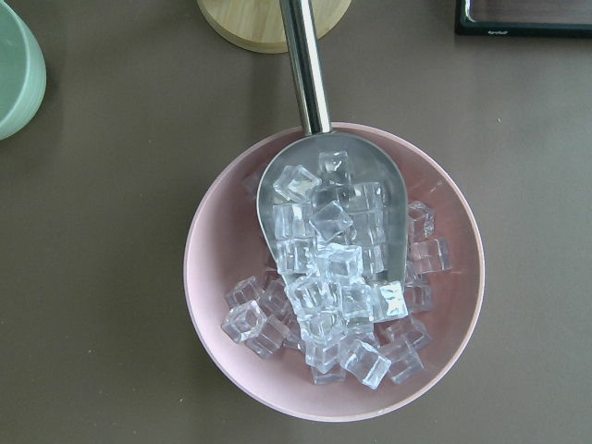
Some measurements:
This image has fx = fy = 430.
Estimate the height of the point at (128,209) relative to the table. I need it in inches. 0.0 in
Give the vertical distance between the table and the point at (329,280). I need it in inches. 3.7 in
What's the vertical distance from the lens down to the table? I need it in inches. 15.0 in
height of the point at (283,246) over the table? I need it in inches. 3.6 in
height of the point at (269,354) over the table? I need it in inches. 2.2 in
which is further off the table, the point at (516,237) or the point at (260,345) the point at (260,345)
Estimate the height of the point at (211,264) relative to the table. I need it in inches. 2.7 in
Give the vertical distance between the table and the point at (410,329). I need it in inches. 2.4 in
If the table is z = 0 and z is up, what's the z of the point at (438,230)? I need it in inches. 2.0 in
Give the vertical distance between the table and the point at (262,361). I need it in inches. 2.3 in
